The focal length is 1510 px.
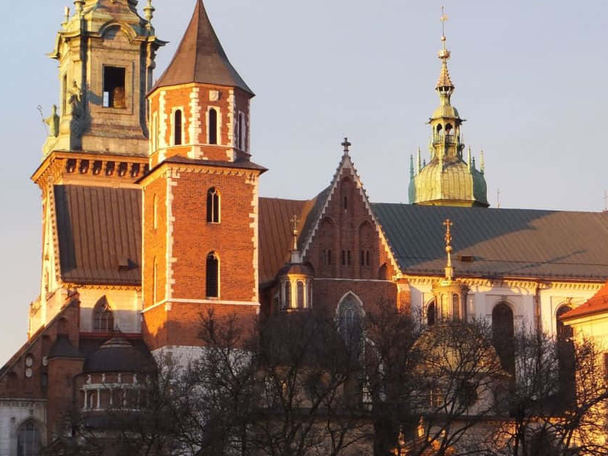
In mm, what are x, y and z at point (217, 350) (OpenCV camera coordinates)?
(-2460, 3484, 42978)

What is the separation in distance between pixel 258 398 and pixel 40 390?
84.3 ft

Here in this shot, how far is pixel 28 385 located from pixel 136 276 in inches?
290

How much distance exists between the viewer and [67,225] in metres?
70.3

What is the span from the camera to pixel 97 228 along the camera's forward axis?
7048 cm

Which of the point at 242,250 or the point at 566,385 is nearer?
the point at 566,385

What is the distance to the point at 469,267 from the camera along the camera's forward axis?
72229 millimetres

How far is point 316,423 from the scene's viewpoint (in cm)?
4270

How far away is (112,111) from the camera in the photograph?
7828 centimetres

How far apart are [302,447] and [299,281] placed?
25.3 metres

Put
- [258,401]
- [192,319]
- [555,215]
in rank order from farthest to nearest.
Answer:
[555,215]
[192,319]
[258,401]

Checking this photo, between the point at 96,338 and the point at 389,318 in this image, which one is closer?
the point at 389,318

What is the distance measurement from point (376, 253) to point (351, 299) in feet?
8.64

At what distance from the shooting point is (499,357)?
54369 millimetres

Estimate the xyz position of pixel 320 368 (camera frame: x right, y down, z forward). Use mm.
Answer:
(484, 4133, 44284)

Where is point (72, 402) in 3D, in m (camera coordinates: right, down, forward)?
(-9.28, 7.00, 60.35)

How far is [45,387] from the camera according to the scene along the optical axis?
64.2 meters

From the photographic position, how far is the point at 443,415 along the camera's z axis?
1892 inches

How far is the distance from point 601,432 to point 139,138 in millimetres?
34904

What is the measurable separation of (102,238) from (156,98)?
8526mm

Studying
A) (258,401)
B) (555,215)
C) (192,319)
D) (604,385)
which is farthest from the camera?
(555,215)

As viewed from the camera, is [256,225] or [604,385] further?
[256,225]

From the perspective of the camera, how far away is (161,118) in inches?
2534
